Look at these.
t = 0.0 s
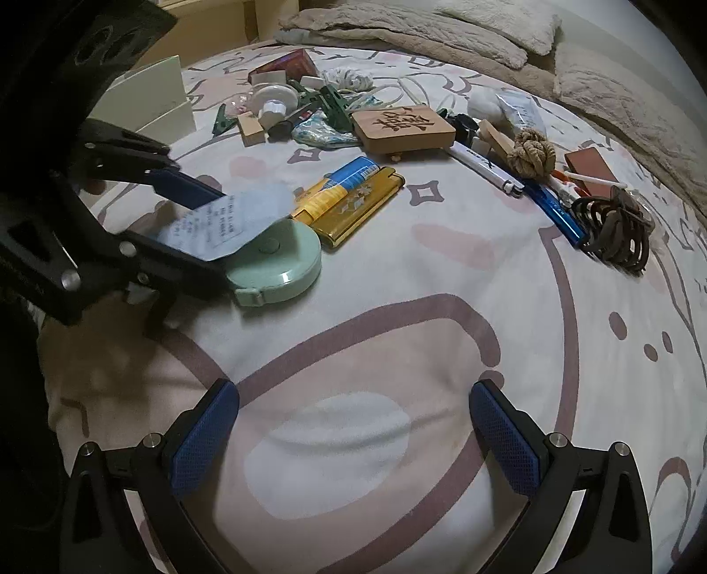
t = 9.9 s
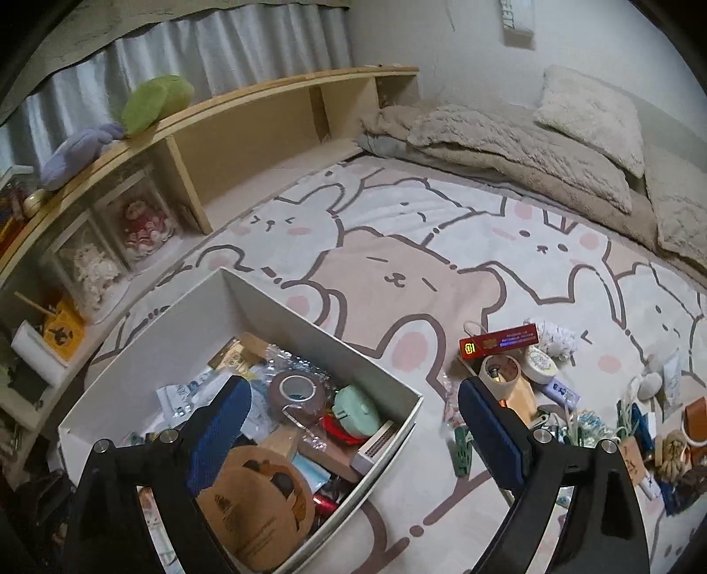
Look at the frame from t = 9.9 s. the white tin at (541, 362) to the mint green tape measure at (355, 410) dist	0.22 m
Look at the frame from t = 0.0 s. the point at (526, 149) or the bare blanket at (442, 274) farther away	the point at (526, 149)
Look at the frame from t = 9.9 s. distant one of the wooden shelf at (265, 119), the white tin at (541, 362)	the wooden shelf
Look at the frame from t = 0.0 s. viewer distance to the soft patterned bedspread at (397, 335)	0.11 m
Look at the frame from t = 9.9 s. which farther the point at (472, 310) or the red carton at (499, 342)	the point at (472, 310)
